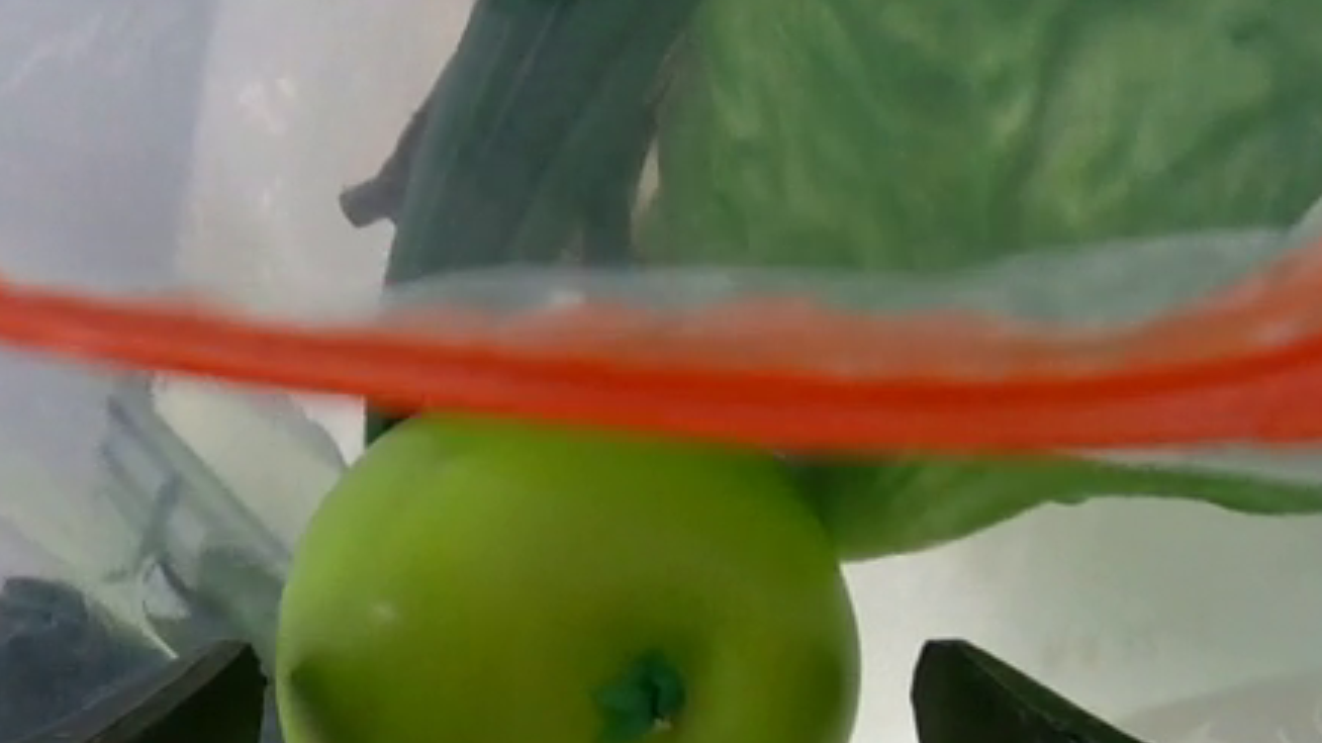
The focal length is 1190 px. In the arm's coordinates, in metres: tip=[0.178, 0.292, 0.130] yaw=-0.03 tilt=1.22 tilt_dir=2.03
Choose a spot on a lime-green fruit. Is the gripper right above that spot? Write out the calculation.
Lime-green fruit: at (571, 677)
Spot straight below the gripper: (585, 662)
Error right in the image ≈ 0.019 m
Error up in the image ≈ -0.001 m
Image right, in the arm's axes = (cos(yaw), sin(yaw)) = (cos(-0.03), sin(-0.03)) = (1.000, -0.030)
Image up, in the arm's axes = (-sin(yaw), cos(yaw)) = (0.030, 1.000)
Move = error right * image right + error up * image up = 0.019 * (1.000, -0.030) + (-0.001) * (0.030, 1.000) = (0.019, -0.002) m
Goal = tip + move = (0.178, 0.292) + (0.019, -0.002) = (0.197, 0.290) m
Distance to move = sqrt(0.019^2 + (-0.002)^2) = 0.019 m
Lined up (within 0.02 m)? 0.019 < 0.02, so yes
